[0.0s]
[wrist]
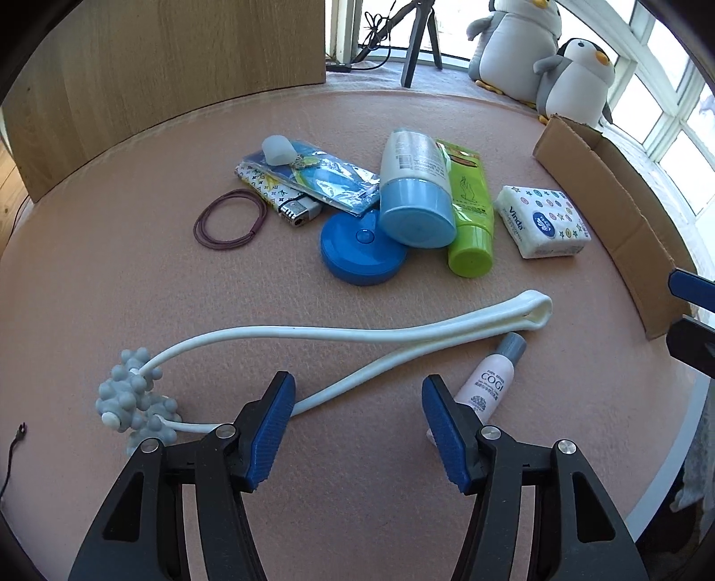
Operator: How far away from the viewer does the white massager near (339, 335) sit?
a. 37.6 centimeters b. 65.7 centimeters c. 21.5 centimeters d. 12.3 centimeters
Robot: d.
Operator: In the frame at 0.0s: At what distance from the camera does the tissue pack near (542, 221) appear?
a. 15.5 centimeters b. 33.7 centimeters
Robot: a.
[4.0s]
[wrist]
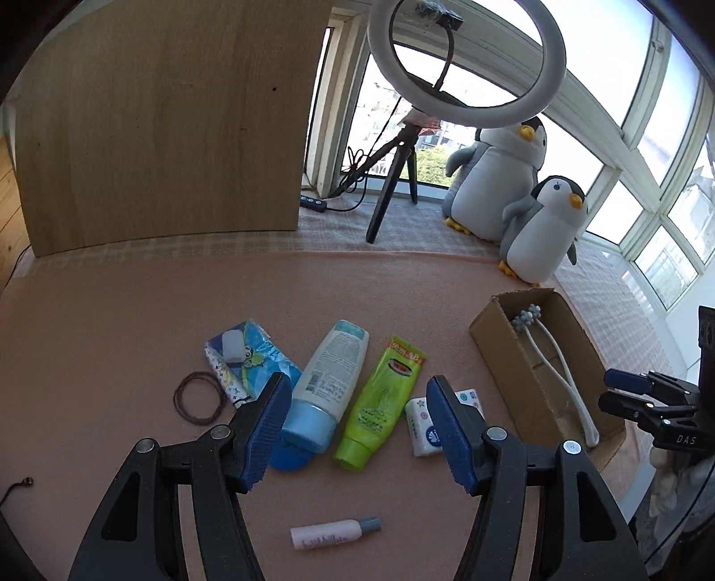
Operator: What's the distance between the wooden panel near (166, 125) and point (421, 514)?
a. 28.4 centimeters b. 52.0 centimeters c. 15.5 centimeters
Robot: b.
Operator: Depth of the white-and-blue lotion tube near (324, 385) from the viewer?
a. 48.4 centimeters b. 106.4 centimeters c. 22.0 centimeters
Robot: c.
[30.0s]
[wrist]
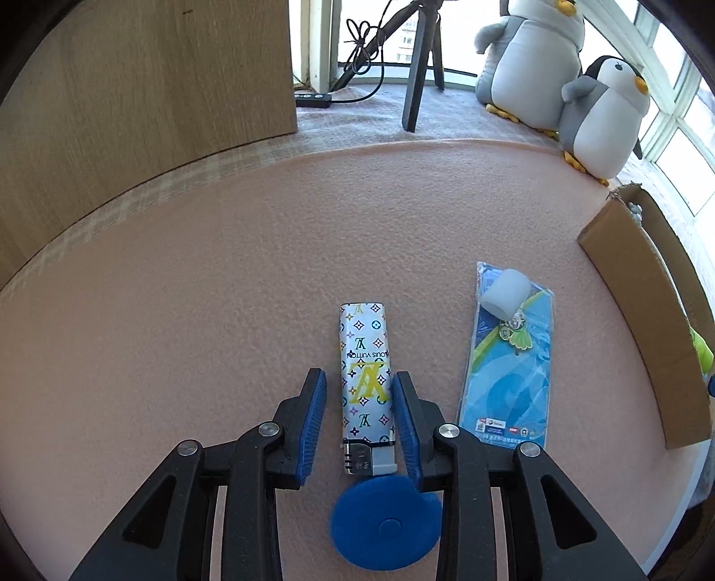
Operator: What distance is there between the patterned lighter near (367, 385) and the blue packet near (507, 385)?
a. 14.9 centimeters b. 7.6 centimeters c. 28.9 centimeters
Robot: b.
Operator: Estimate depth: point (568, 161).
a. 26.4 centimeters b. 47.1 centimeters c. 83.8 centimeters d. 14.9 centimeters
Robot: a.
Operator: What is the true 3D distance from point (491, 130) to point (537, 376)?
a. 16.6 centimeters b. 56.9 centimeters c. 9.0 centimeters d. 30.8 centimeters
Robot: d.
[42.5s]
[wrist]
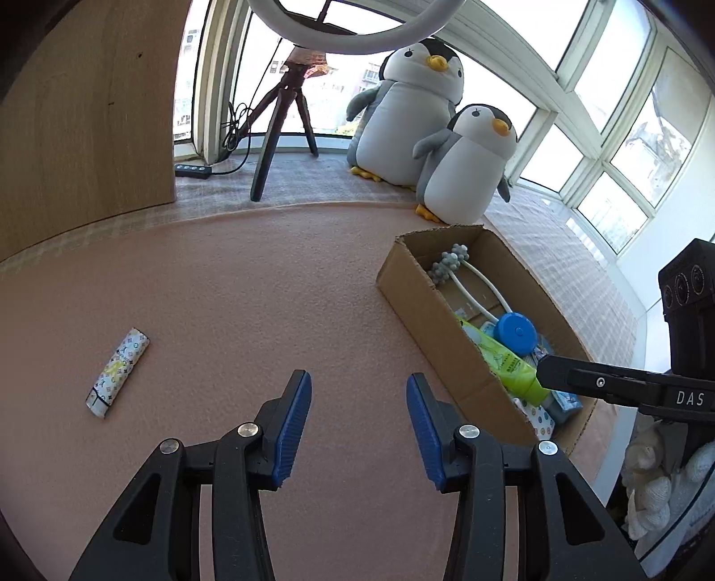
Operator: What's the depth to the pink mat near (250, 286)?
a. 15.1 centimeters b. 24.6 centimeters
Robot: b.
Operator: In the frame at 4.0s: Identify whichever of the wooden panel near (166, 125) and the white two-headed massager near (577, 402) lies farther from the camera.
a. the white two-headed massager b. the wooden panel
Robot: a.
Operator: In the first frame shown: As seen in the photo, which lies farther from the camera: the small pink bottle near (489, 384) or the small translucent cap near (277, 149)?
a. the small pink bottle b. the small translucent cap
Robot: b.
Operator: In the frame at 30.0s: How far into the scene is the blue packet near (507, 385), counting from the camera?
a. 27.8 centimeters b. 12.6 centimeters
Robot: b.
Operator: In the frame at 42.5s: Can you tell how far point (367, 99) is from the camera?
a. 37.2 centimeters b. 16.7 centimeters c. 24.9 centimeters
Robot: a.
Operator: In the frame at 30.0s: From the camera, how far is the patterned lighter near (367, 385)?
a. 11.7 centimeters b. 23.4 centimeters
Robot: a.
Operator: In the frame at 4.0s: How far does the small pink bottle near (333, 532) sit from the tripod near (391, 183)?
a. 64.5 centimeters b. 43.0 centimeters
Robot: b.
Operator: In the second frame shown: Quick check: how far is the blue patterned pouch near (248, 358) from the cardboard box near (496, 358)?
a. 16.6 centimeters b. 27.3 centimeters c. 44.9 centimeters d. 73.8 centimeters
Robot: b.
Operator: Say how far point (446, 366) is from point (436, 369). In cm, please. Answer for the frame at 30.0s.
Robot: 0.6 centimeters.
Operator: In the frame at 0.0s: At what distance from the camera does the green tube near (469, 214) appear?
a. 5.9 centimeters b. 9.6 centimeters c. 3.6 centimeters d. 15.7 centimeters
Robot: d.
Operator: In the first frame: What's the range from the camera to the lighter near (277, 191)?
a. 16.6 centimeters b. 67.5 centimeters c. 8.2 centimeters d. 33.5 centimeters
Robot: a.
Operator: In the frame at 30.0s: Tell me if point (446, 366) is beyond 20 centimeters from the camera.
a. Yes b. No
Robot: b.
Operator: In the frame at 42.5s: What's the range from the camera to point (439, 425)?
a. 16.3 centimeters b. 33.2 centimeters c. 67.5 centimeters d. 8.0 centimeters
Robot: d.
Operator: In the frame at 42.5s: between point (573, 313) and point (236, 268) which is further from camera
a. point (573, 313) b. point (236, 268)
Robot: a.
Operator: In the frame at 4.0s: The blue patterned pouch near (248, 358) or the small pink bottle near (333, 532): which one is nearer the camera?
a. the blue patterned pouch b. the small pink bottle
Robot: b.
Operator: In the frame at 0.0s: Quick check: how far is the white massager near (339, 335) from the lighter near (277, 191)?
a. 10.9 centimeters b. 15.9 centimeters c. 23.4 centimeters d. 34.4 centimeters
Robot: a.
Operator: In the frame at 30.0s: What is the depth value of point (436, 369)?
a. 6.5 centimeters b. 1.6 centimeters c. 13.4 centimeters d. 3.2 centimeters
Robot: c.
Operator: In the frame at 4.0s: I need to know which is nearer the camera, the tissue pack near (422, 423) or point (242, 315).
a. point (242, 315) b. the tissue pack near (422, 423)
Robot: b.
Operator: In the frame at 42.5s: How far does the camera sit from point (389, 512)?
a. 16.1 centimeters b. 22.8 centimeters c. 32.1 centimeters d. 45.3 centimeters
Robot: a.
